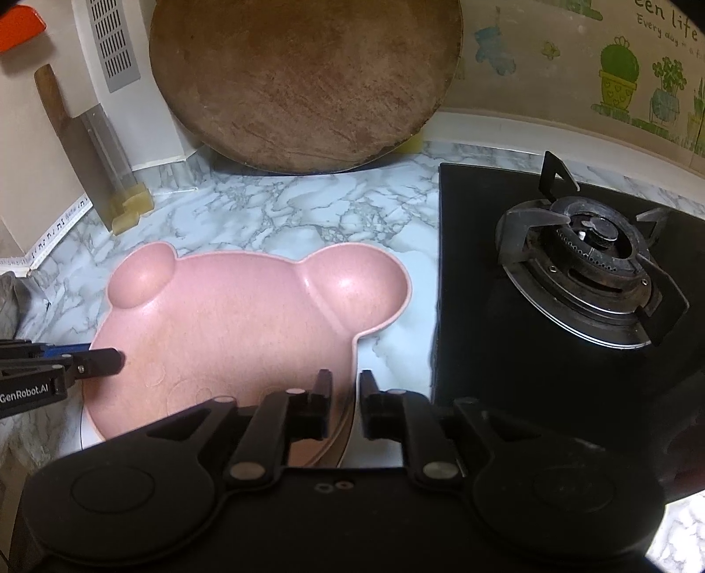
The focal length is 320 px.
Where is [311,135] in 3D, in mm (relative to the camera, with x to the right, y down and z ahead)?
(-43, -206, 376)

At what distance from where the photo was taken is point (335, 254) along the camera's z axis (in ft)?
0.67

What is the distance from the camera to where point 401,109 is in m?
0.33

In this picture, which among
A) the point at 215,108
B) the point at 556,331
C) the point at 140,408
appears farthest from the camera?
the point at 215,108

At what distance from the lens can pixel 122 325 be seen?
201mm

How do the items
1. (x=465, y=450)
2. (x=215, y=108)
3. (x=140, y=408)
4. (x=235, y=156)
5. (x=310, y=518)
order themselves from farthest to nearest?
(x=235, y=156), (x=215, y=108), (x=140, y=408), (x=465, y=450), (x=310, y=518)

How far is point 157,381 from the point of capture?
18.9 cm

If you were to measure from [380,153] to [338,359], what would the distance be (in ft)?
1.00

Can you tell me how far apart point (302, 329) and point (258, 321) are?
1.23 inches

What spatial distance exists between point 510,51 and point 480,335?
416 mm

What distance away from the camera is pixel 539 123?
0.39 metres

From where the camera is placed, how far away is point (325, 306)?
20.3 centimetres

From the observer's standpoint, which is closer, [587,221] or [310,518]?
[310,518]

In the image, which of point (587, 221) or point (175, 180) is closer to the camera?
point (587, 221)

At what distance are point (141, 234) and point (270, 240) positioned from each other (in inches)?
8.58

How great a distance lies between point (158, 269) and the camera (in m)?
0.23

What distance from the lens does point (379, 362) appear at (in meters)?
0.23

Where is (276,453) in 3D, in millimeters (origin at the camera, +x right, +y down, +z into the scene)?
(-15, 33, 63)

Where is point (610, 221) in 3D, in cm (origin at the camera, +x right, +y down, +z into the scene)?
(25.5, -7.6, 23.5)

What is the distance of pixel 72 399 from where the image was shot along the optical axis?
0.725 ft

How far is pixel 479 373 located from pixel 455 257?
116mm

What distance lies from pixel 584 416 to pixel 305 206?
34.6 centimetres

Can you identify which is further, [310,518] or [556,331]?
[556,331]
